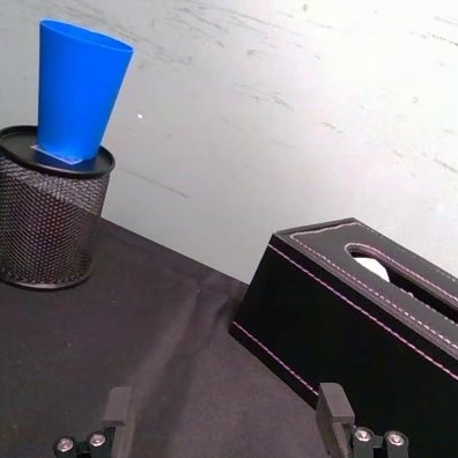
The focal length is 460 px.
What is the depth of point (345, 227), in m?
0.38
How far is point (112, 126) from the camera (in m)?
0.71
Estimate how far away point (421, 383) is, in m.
0.27
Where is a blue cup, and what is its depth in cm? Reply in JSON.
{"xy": [83, 63], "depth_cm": 28.7}
